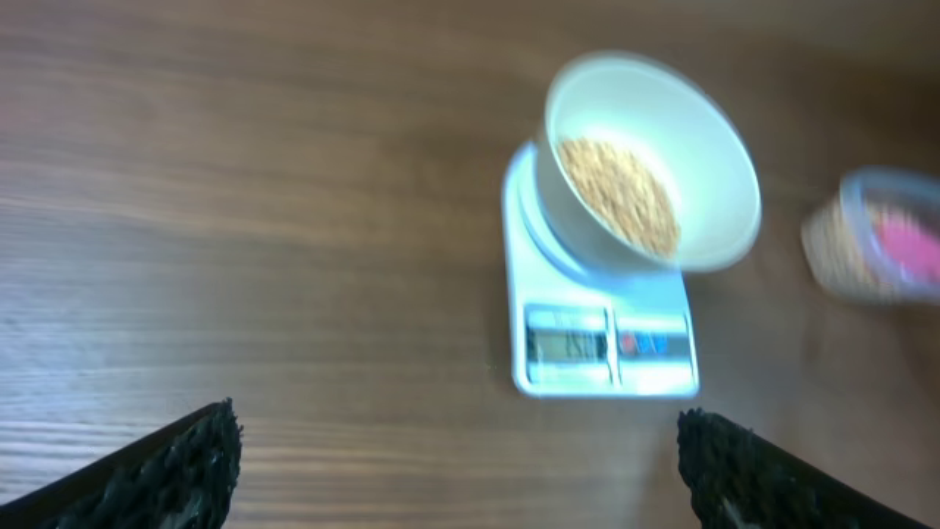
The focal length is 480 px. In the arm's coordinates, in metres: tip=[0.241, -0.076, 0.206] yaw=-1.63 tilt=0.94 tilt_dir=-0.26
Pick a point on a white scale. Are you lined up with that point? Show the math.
White scale: pixel (598, 322)
Going straight down, the gripper lands at: (369, 474)
Error right in the picture ~ 0.154 m
Error up in the picture ~ 0.106 m
Picture right, in the arm's axes = (cos(yaw), sin(yaw)) = (cos(-1.63), sin(-1.63)) = (-0.059, -0.998)
Picture up, in the arm's axes = (-sin(yaw), cos(yaw)) = (0.998, -0.059)
Move = error right * picture right + error up * picture up = 0.154 * (-0.059, -0.998) + 0.106 * (0.998, -0.059) = (0.097, -0.160) m
Target = tip + move = (0.241, -0.076) + (0.097, -0.160) = (0.338, -0.236) m
Length of the move = sqrt(0.097**2 + (-0.160)**2) = 0.187 m
Lined up (within 0.02 m)? 0.187 >= 0.02, so no
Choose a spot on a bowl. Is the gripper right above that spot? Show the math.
Bowl: pixel (622, 102)
Going straight down, the gripper lands at: (369, 474)
Error right in the picture ~ 0.161 m
Error up in the picture ~ 0.270 m
Picture right, in the arm's axes = (cos(yaw), sin(yaw)) = (cos(-1.63), sin(-1.63)) = (-0.059, -0.998)
Picture up, in the arm's axes = (-sin(yaw), cos(yaw)) = (0.998, -0.059)
Move = error right * picture right + error up * picture up = 0.161 * (-0.059, -0.998) + 0.270 * (0.998, -0.059) = (0.260, -0.177) m
Target = tip + move = (0.241, -0.076) + (0.260, -0.177) = (0.501, -0.253) m
Length of the move = sqrt(0.260**2 + (-0.177)**2) = 0.315 m
Lined up (within 0.02 m)? 0.315 >= 0.02, so no
